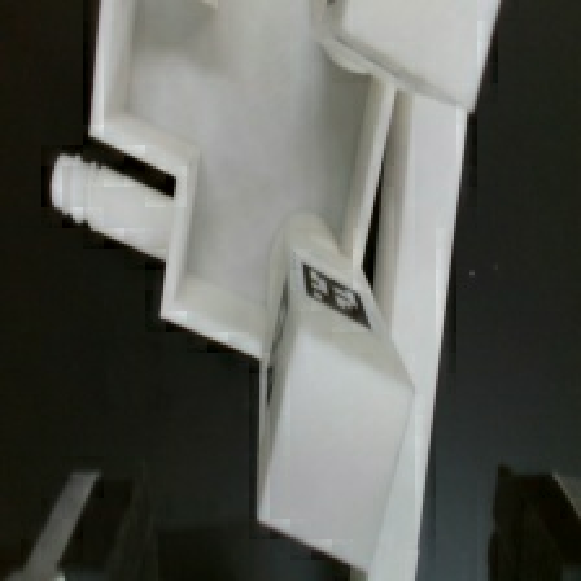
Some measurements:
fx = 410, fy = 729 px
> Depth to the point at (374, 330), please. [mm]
roughly 117 mm
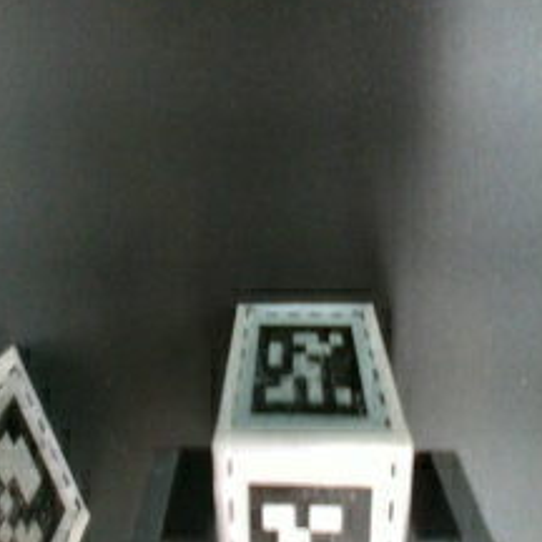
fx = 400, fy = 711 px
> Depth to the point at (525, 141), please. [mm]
roughly 80 mm
